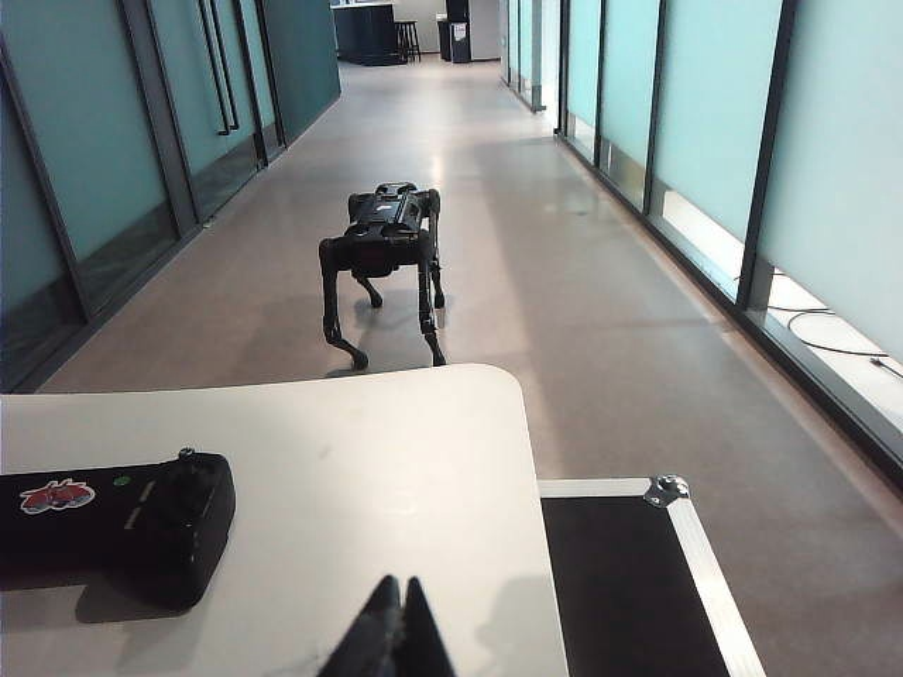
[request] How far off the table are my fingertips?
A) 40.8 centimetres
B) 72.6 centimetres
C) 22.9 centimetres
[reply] C) 22.9 centimetres
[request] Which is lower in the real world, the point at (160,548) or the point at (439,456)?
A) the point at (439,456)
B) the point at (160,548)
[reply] A) the point at (439,456)
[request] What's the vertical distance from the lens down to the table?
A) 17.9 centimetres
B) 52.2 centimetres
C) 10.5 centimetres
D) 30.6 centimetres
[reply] D) 30.6 centimetres
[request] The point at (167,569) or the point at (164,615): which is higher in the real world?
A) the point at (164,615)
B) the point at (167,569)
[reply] B) the point at (167,569)
